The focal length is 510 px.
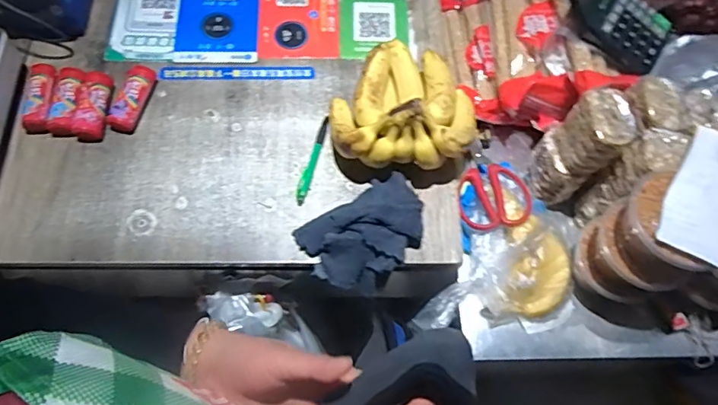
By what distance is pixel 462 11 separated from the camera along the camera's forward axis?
2.725 ft

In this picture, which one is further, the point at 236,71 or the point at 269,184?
the point at 236,71

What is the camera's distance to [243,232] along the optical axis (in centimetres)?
64.3

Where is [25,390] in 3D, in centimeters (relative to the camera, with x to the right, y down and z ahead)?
(-16.0, 9.0, 24.2)

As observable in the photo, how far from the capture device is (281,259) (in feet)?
2.078

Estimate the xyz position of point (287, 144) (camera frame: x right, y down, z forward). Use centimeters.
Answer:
(-9.9, -8.0, 69.7)

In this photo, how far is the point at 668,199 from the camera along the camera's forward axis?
548mm

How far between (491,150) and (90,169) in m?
0.565

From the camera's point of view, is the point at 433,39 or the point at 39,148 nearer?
the point at 39,148

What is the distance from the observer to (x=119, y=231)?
2.088 ft

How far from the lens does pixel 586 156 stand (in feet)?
1.990

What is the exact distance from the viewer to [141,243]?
0.631 metres

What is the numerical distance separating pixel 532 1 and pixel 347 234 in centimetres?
47.3

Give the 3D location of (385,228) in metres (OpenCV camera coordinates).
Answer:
(0.032, 0.032, 0.613)

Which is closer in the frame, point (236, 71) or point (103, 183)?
point (103, 183)

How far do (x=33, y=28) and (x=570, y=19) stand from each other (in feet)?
2.517

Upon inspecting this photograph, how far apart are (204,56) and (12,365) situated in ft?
1.897

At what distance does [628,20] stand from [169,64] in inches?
25.04

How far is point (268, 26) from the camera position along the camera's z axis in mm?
771

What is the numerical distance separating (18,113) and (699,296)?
0.899 metres

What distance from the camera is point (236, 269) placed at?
2.133 ft
